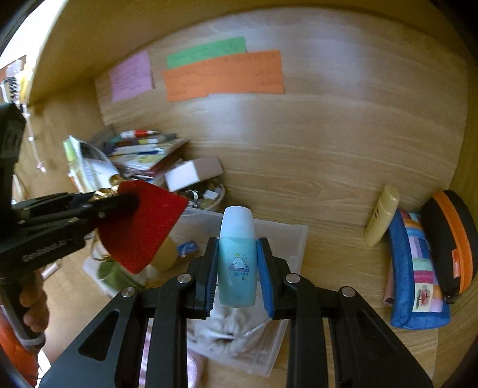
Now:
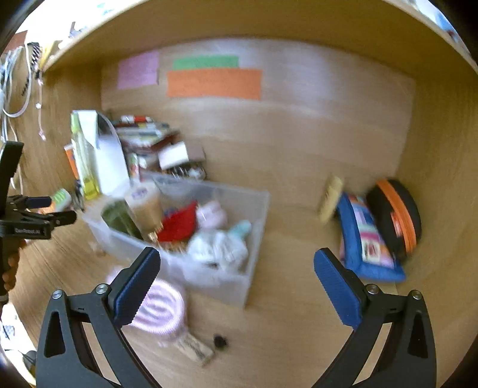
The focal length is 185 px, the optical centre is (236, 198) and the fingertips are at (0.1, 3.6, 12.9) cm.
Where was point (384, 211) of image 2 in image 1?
[443, 243]
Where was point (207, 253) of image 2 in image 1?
[222, 329]
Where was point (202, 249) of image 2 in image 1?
[216, 325]
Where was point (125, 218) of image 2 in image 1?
[124, 275]
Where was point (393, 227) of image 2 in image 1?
[452, 267]
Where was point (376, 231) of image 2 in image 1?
[431, 267]
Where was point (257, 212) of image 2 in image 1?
[293, 247]
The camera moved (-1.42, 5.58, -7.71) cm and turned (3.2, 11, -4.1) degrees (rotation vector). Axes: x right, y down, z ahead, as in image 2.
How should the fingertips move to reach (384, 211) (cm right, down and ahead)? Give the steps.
Match in image 1: (443, 243)
Lens distortion: too large to triangulate
Depth by eye: about 22.3 cm
Right of the camera: about 23.6 cm
Down from the camera: about 2.1 cm
From the fingertips = (right, down, depth) - fingertips = (23.6, 2.1, 22.3) - (0.1, 3.6, 12.9) = (23.5, -1.5, 9.4) cm
Is that point where the fingertips would close? no
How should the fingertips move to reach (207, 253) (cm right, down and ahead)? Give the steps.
Match in image 1: (222, 329)
Lens distortion: too large to triangulate
Depth by eye: about 19.8 cm
Right of the camera: about -3.2 cm
Down from the camera: about 6.2 cm
From the fingertips = (right, down, depth) - fingertips = (-3.2, 6.2, 19.8) - (0.1, 3.6, 12.9) = (-3.3, 2.6, 6.9) cm
Is that point where the fingertips would close? no
